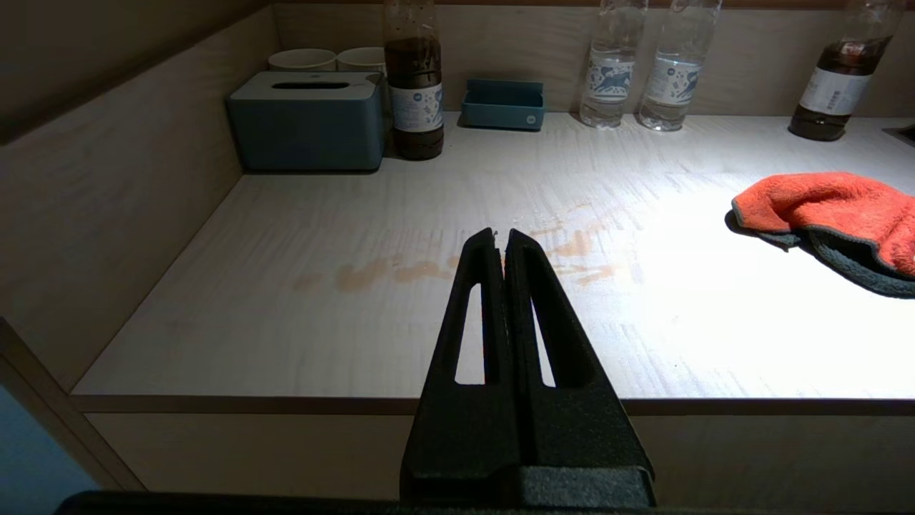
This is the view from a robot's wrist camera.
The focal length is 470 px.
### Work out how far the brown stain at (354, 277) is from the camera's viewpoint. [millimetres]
409 mm.

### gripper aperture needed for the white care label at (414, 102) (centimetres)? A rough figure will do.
6 cm.

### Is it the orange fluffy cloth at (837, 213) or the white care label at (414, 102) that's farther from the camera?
The white care label.

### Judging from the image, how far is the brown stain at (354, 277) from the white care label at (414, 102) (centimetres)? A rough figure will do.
24 cm.

